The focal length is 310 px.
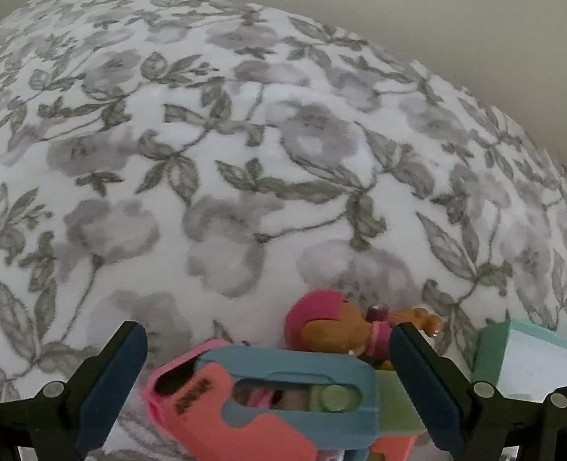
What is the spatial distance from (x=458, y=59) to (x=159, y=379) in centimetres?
43.8

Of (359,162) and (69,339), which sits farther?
(359,162)

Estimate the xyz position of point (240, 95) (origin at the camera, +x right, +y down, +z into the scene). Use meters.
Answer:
(-0.033, -0.108, 0.230)

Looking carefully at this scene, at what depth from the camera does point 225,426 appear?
0.087 meters

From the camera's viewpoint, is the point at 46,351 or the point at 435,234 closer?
the point at 46,351

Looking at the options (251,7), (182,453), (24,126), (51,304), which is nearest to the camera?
(182,453)

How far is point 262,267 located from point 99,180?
0.416 ft

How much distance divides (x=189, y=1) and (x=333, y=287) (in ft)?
1.294

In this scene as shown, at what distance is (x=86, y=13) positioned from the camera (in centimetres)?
29.9

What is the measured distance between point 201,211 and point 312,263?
7.4 cm

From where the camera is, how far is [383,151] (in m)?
0.210

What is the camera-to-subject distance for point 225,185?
19.4cm

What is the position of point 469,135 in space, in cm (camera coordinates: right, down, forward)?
(18.5, -9.5, 25.7)

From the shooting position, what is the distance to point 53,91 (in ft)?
0.727

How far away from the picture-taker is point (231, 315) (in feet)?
0.528

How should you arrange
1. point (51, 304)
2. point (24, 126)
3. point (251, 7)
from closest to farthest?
point (51, 304) → point (24, 126) → point (251, 7)

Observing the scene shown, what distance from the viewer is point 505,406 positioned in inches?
2.22

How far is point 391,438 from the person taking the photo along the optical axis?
0.403ft

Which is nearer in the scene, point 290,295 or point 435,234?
point 290,295

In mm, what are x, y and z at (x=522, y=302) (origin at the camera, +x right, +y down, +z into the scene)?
(192, 55, 188)

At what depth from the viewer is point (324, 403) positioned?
9.8cm

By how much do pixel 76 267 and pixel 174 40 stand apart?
0.247 m

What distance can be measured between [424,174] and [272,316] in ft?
0.486
